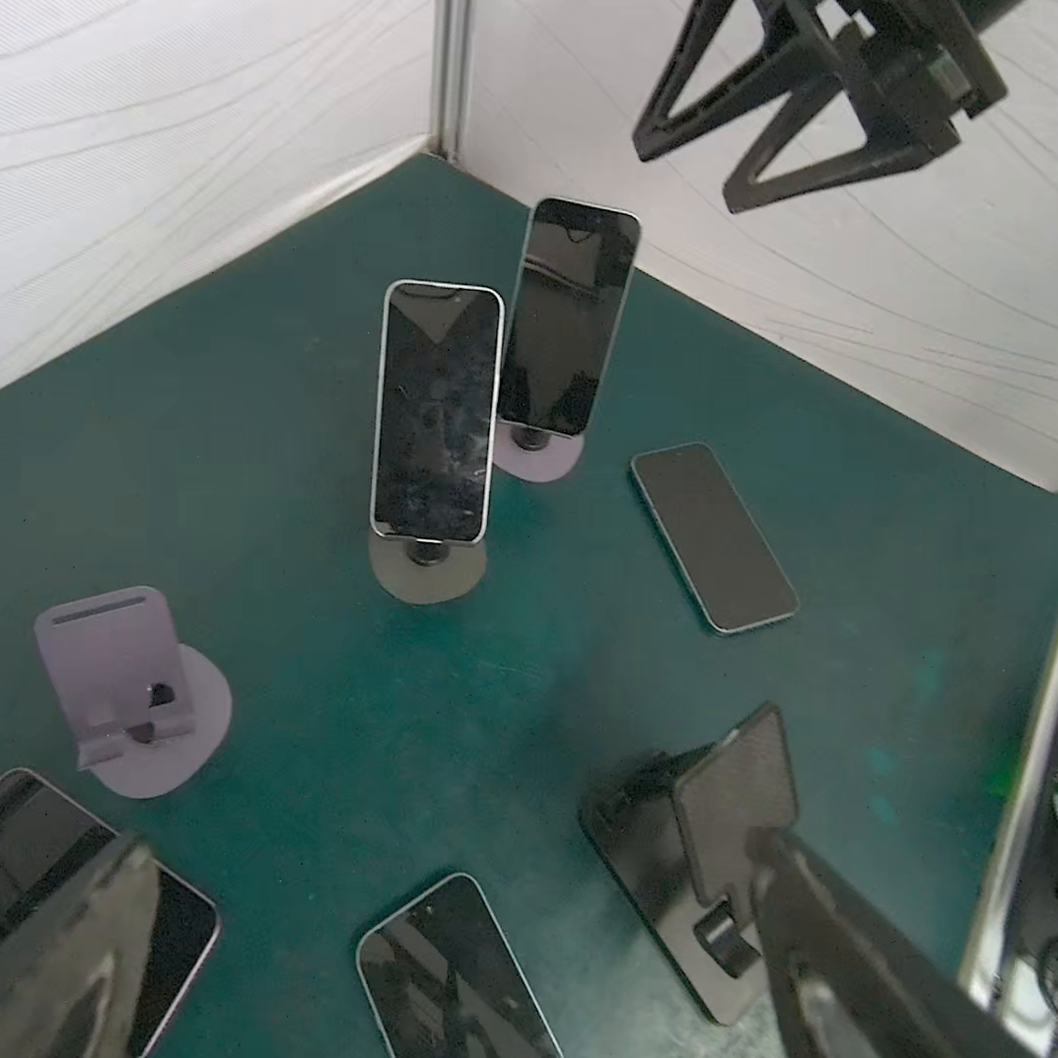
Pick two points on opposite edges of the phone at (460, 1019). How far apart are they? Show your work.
Real size ≈ 7.2 cm
Edge pixels: (390, 1053), (528, 987)
Size in pixels = √((528 - 390)² + (1053 - 987)²) = 153 px
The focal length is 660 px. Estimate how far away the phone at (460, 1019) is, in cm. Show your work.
Depth = focal length · real size / size in pixels = 660 · 7.2 / 153 = 31.1 cm
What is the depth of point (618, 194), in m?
0.71
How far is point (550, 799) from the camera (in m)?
0.39
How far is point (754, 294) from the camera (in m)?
0.68
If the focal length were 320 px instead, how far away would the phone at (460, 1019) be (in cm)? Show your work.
Depth = focal length · real size / size in pixels = 320 · 7.2 / 153 = 15.1 cm
